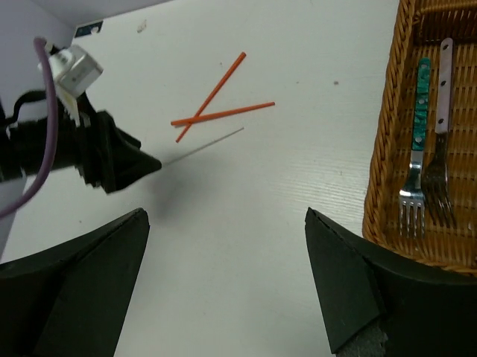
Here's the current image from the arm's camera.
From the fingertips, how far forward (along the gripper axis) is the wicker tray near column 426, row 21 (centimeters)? 26.2 centimeters.
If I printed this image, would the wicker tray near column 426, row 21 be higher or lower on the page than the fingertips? Higher.
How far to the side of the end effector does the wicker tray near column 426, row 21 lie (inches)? Right: 8.4 inches.
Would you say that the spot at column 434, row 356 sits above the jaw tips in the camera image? No.
